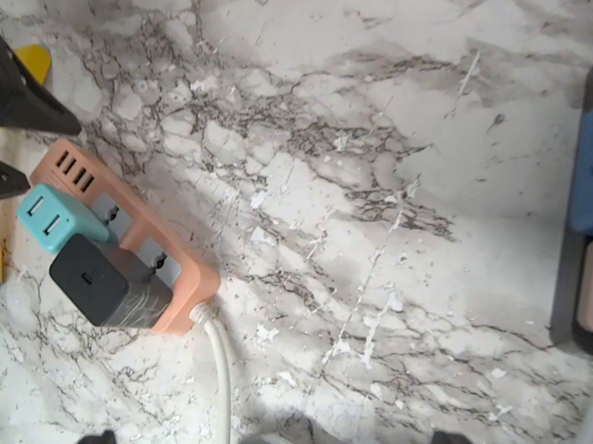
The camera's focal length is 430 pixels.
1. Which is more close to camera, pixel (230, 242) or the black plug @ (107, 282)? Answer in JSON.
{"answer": "black plug @ (107, 282)"}
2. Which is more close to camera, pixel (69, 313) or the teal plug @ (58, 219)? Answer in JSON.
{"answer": "teal plug @ (58, 219)"}
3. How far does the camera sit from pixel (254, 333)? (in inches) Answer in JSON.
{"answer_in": 11.0}
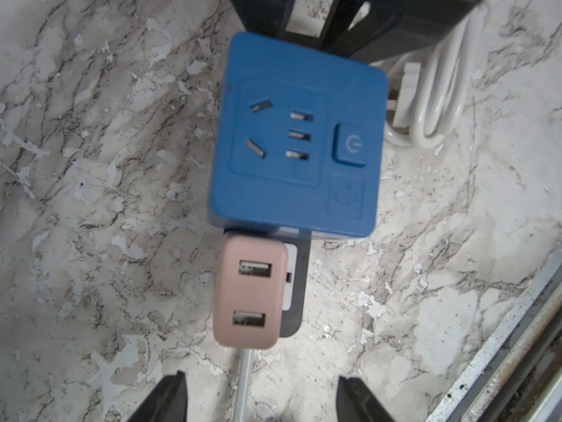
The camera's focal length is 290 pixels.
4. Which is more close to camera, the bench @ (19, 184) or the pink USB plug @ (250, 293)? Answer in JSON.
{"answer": "pink USB plug"}
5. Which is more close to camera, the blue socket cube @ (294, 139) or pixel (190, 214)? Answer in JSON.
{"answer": "blue socket cube @ (294, 139)"}
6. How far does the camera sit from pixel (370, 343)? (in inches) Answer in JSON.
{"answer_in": 7.8}
